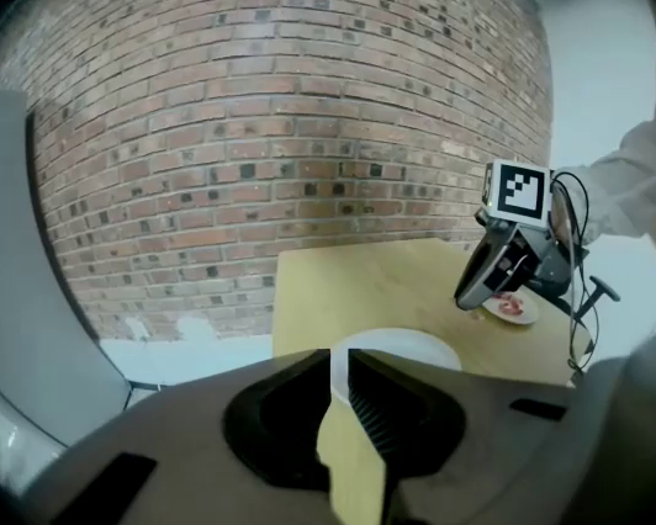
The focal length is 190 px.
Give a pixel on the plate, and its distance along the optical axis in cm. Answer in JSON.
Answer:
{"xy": [402, 344], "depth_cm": 24.8}

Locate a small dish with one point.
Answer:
(512, 309)

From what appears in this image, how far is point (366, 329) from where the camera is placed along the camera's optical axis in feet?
0.94

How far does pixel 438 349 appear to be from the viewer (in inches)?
8.96

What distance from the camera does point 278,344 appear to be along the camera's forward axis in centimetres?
26.6

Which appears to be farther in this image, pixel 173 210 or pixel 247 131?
pixel 173 210

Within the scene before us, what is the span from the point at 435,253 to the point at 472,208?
38.8 centimetres

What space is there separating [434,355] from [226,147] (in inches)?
25.25

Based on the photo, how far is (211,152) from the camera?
1.354 ft

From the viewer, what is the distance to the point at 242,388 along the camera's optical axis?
0.194 feet

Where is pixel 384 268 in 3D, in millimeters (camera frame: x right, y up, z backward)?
(147, -15, -472)

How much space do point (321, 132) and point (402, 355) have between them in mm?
555

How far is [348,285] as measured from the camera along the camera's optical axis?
0.41m

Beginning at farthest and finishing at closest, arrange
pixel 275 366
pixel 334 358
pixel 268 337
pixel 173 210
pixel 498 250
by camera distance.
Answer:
pixel 268 337
pixel 173 210
pixel 334 358
pixel 498 250
pixel 275 366

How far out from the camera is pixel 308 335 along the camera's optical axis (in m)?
0.28

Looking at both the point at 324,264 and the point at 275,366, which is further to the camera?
the point at 324,264

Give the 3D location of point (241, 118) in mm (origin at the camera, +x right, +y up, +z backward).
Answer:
(-234, 376, -392)

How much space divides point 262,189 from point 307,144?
0.586 feet

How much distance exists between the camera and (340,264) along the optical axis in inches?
19.59
